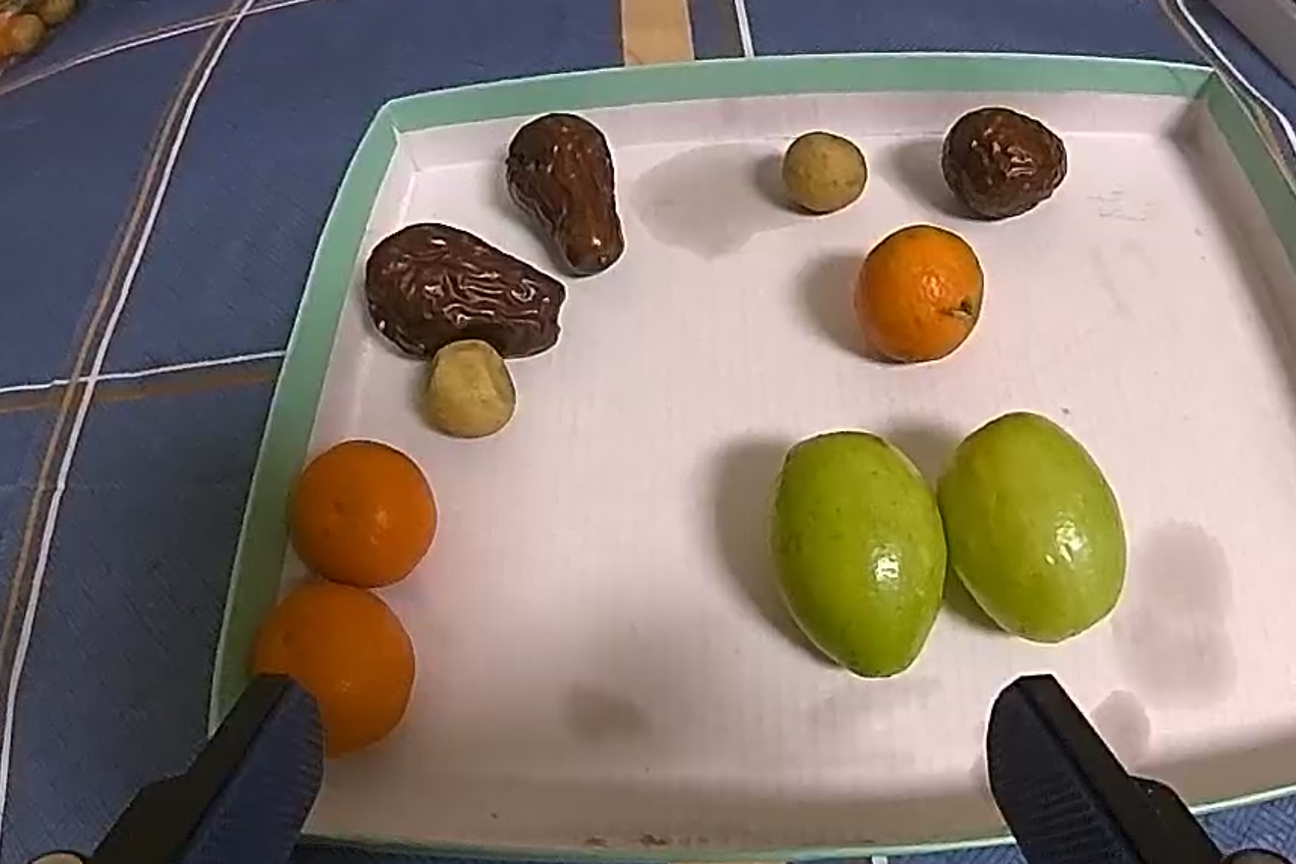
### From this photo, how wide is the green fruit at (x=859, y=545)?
3.6 cm

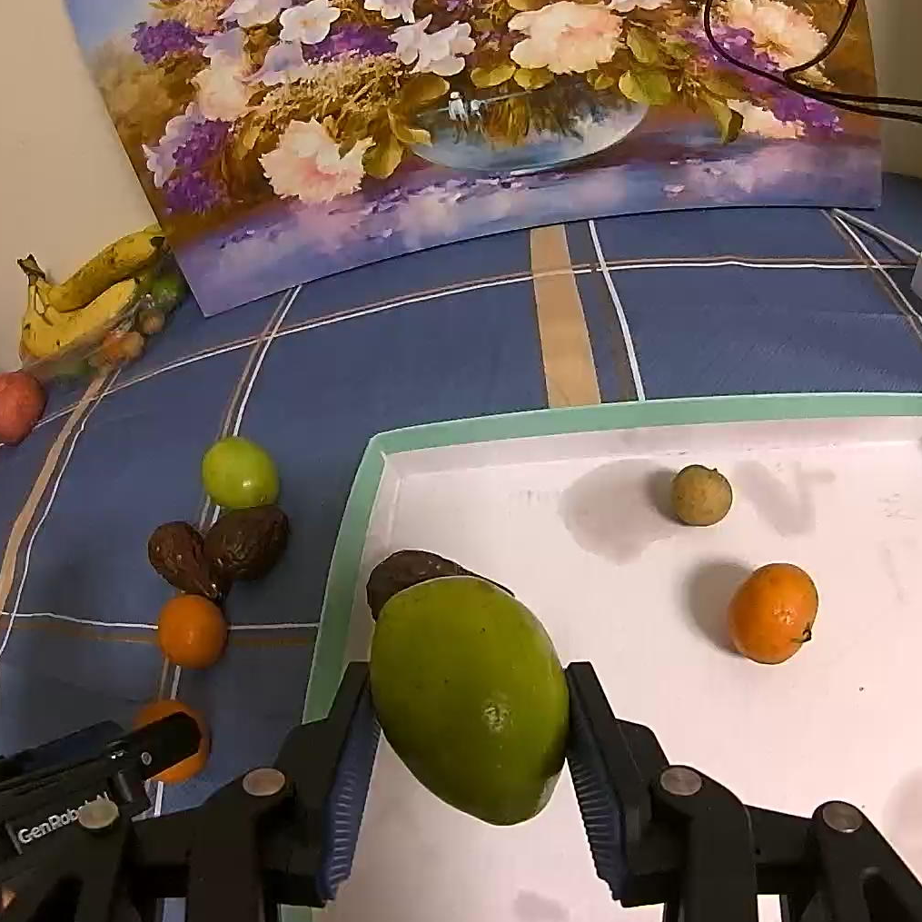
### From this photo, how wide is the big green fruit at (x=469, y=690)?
3.6 cm

